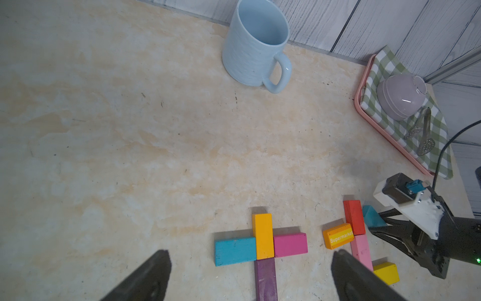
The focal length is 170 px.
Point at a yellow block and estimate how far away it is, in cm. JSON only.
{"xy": [261, 220], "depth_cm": 26.0}
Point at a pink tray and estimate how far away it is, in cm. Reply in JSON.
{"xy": [358, 96], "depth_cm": 40.9}
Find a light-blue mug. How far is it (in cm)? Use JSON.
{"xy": [259, 24], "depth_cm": 29.9}
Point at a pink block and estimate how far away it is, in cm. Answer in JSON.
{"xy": [289, 243], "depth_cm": 26.6}
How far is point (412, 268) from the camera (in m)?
0.360
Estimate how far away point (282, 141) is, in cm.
32.4
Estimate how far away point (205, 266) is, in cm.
23.4
